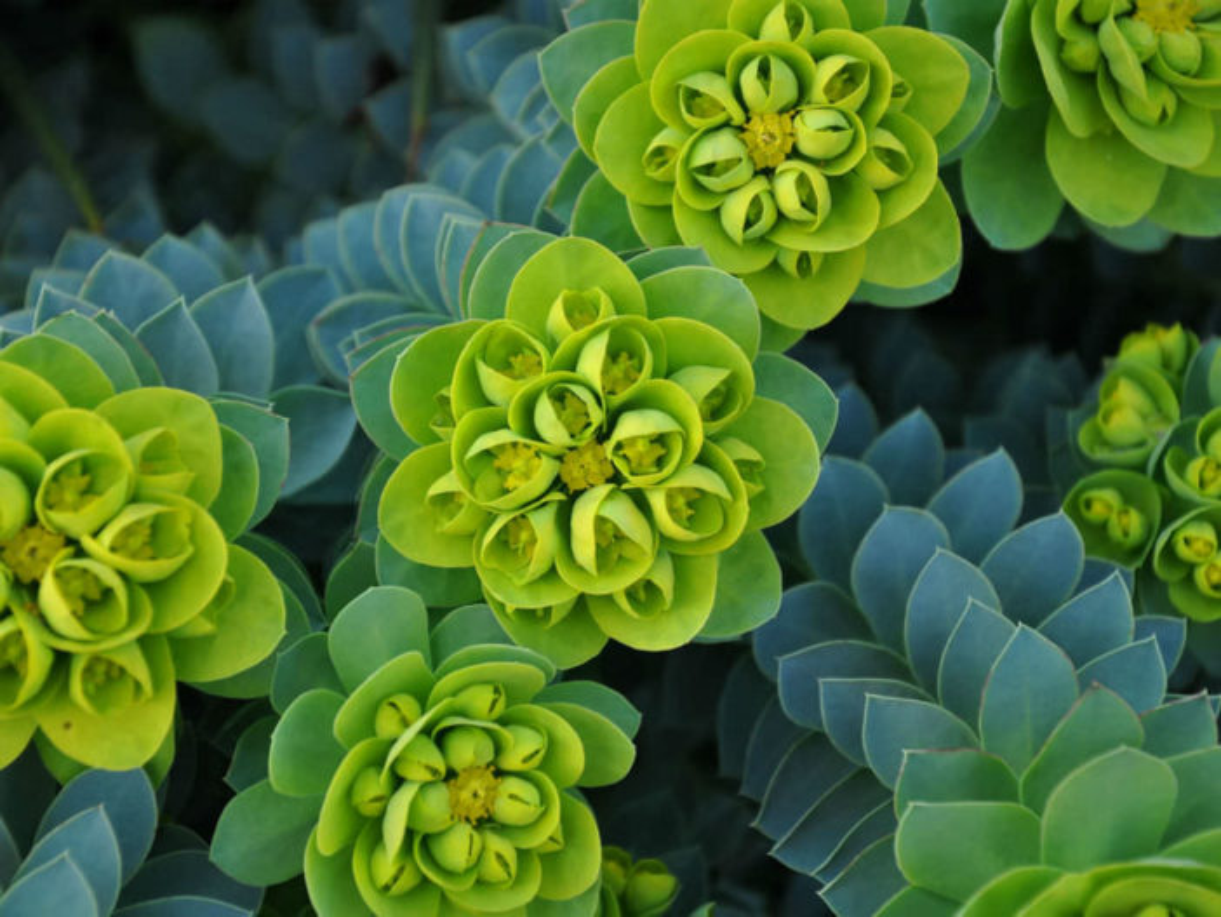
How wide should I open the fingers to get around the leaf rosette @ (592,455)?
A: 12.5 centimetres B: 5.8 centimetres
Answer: B
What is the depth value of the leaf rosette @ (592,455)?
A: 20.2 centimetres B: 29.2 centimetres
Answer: B
